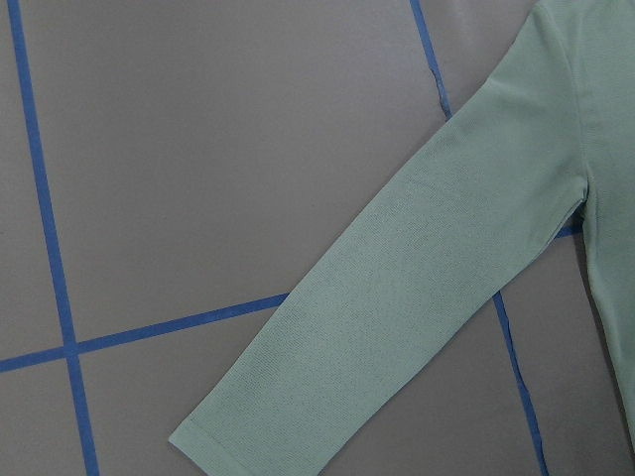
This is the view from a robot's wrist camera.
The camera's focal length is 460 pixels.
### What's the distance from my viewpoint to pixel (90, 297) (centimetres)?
About 40.8cm.

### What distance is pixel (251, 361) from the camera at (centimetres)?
About 42.1cm.

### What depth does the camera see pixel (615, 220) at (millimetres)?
About 503mm.

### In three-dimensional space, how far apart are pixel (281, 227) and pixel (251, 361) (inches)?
About 5.0in.

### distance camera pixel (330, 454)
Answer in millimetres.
About 421mm.

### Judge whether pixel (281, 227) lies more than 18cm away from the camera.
Yep.

